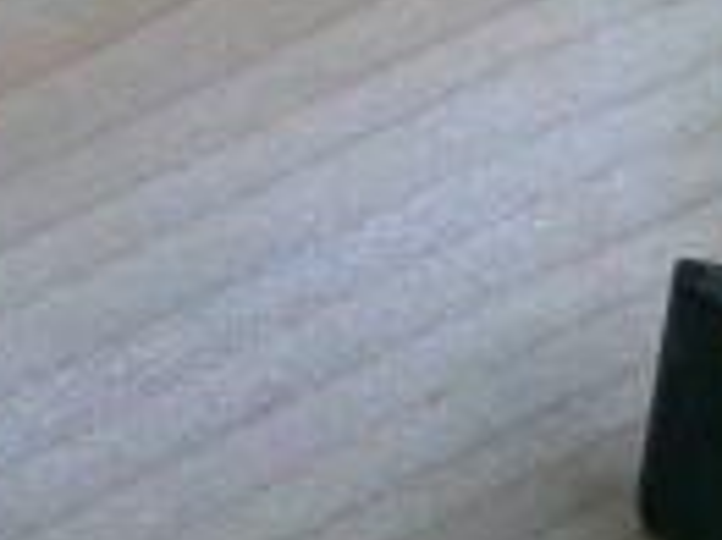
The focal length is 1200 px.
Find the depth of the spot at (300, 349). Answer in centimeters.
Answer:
15.0 cm
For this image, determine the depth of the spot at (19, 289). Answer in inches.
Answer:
5.7 in
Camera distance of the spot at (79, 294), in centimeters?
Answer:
14.7 cm
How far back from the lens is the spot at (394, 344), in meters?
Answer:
0.152 m
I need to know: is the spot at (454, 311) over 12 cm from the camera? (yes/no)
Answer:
yes
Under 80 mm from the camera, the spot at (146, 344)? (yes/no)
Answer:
no
